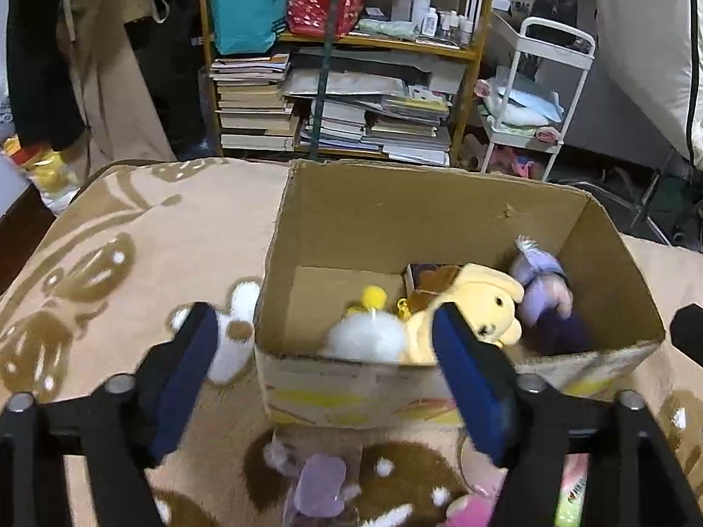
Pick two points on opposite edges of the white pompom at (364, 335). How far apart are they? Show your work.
Physical size ≈ 4.9 cm
Endpoints: (328, 334), (406, 338)
Size in the image = √((406 − 328)² + (338 − 334)²) = 78 px
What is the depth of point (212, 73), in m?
0.881
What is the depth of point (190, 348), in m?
0.086
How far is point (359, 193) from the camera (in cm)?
26.5
